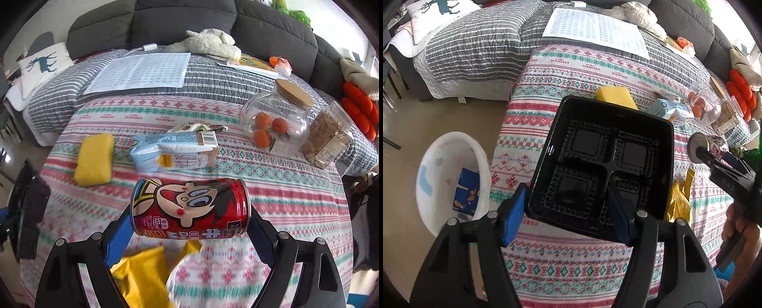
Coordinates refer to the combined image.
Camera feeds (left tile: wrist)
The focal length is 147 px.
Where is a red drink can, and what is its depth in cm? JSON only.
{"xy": [191, 208], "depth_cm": 9.3}
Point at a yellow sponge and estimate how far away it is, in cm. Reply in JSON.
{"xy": [94, 162], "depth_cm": 18.5}
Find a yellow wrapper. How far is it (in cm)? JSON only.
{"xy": [141, 275], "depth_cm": 12.5}
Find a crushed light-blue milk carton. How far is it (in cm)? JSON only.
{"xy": [175, 151], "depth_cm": 18.8}
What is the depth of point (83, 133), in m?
0.253
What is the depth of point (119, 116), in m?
0.283
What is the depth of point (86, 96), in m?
0.306
